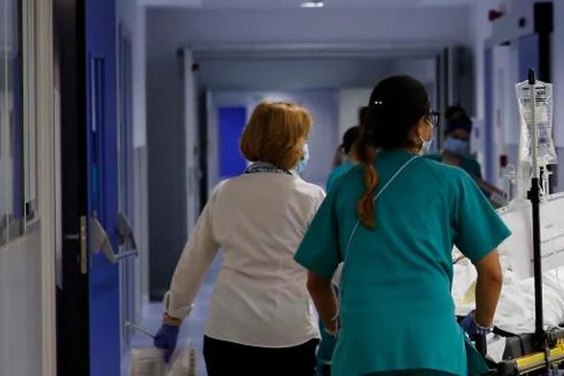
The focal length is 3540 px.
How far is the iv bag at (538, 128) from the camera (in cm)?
986.2
